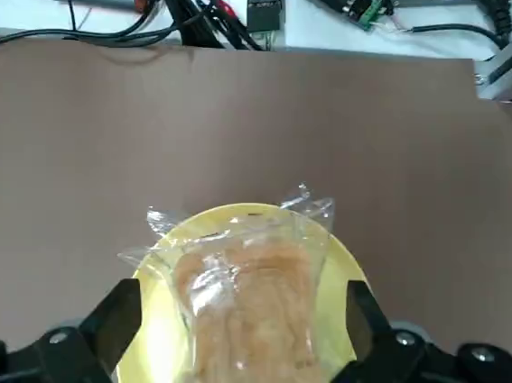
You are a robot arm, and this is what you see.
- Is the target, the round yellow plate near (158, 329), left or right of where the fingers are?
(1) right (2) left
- (2)
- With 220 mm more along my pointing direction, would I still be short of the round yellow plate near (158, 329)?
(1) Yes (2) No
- (2)
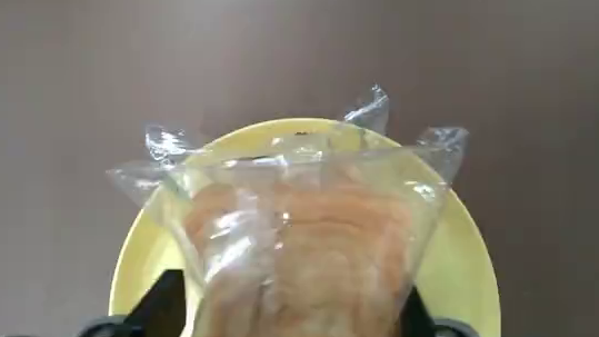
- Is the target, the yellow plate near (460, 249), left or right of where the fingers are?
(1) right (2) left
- (1)
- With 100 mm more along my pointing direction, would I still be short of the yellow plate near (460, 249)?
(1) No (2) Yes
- (1)
